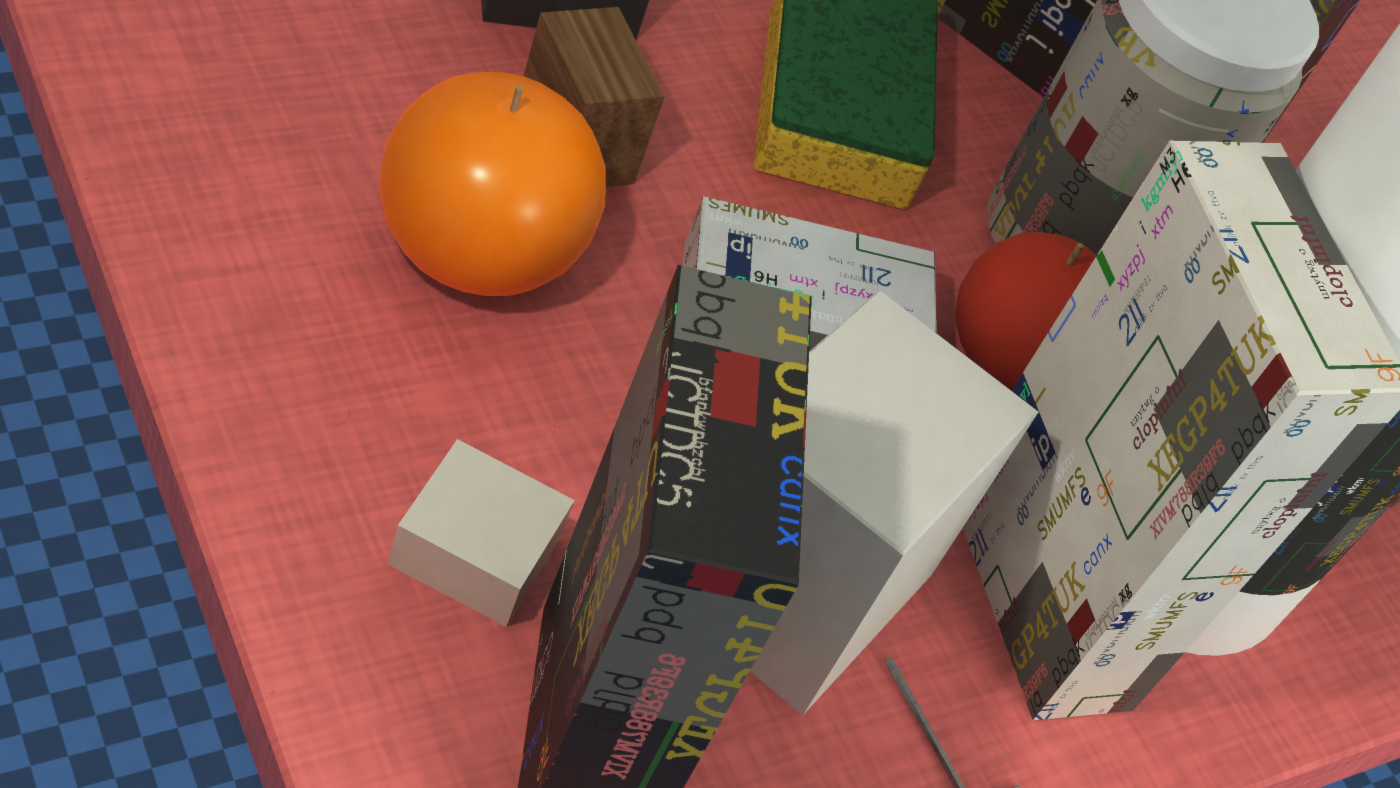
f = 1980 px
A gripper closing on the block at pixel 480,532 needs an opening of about four centimetres.
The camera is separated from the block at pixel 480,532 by sixty-one centimetres.
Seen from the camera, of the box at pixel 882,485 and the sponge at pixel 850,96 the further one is the sponge.
